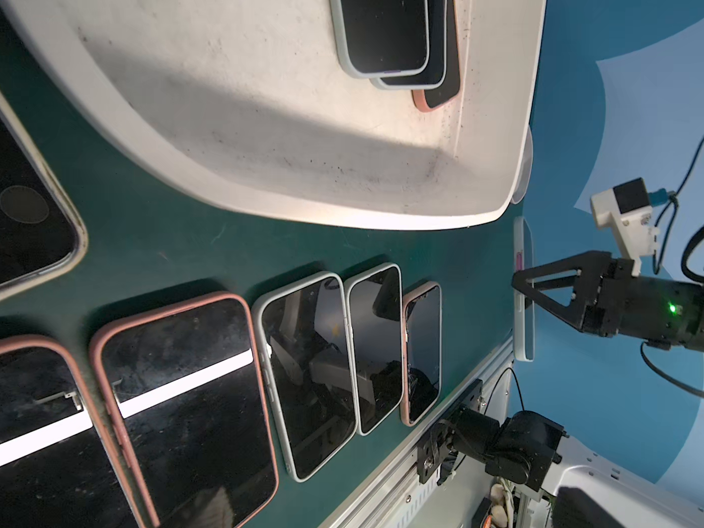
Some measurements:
- Determine how far the end effector tips are from the top phone at <377, 5>.
- Roughly 268 mm.
